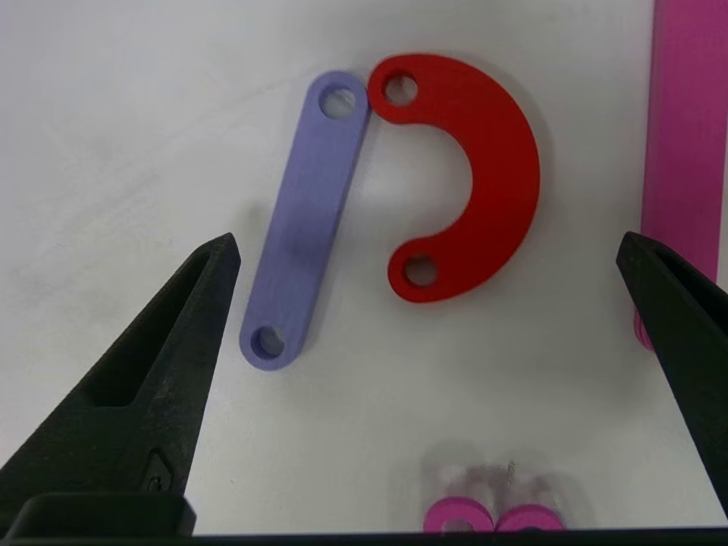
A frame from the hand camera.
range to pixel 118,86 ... 15 centimeters
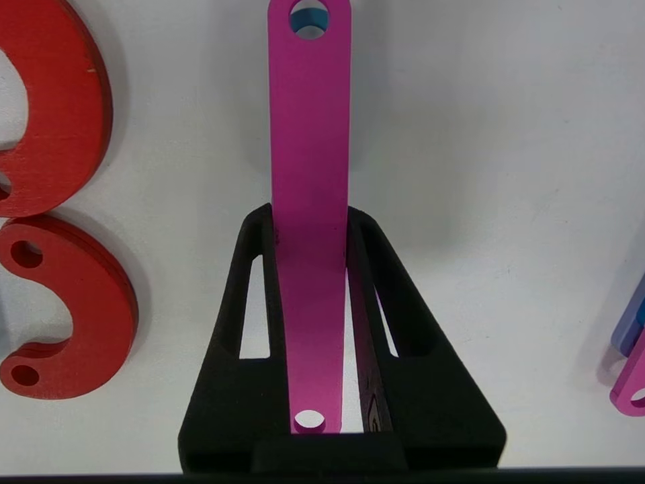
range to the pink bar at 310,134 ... 11 centimeters
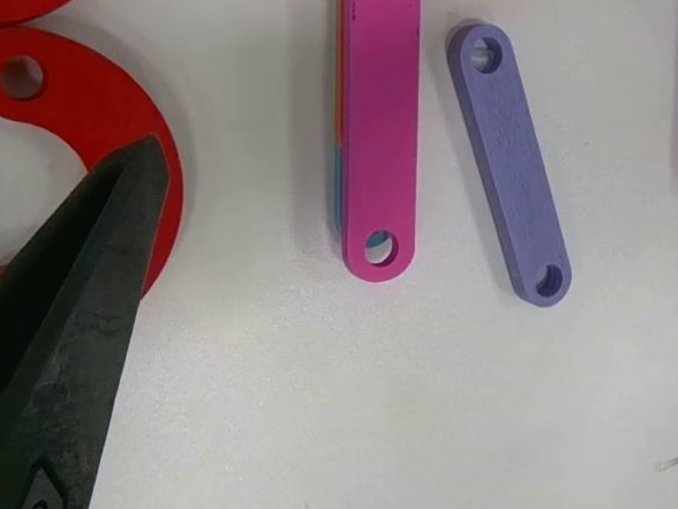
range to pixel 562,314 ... 24 centimeters
